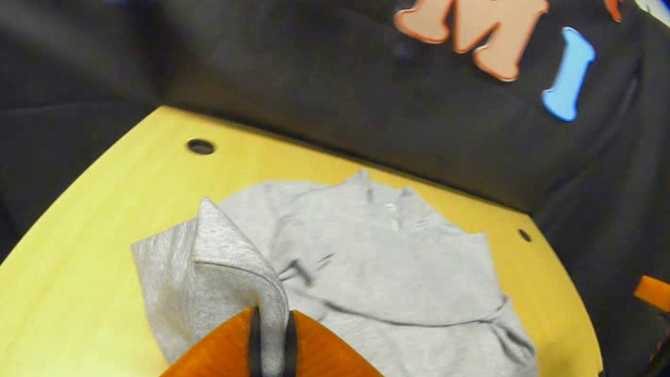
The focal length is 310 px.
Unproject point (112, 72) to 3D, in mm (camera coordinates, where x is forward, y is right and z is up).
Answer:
(400, -394, 248)

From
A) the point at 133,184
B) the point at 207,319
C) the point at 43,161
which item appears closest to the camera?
the point at 207,319

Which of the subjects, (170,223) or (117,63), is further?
(117,63)

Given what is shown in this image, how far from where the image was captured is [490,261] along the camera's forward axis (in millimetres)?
472

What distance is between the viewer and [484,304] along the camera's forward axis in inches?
15.64

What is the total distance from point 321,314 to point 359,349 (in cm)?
6.2

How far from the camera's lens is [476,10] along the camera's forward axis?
41.5 centimetres

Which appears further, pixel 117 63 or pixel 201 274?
pixel 117 63

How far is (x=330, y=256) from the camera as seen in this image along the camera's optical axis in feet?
1.241

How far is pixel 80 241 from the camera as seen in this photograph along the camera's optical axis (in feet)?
0.773

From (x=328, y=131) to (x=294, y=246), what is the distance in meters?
0.309

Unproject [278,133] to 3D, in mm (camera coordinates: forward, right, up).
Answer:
(577, -109, 125)

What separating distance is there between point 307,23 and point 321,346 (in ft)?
1.636

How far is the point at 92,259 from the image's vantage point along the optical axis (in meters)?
0.228

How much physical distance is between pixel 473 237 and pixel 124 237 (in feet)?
1.831

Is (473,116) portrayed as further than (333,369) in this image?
Yes

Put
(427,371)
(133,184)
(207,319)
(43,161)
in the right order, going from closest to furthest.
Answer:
(207,319)
(427,371)
(133,184)
(43,161)

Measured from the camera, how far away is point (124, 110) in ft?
1.507

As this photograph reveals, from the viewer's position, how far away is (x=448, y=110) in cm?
56.2

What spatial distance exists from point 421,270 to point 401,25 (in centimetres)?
44.6

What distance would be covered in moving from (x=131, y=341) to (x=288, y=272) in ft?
0.611

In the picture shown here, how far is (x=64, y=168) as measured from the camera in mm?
427

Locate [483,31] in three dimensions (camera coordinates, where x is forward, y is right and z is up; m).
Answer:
(0.444, 0.296, 0.326)
